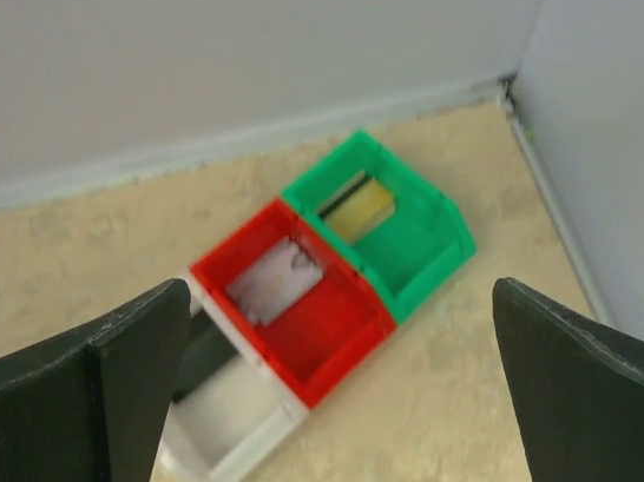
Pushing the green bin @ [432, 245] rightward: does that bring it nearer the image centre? No.
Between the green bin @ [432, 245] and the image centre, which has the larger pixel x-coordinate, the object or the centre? The object.
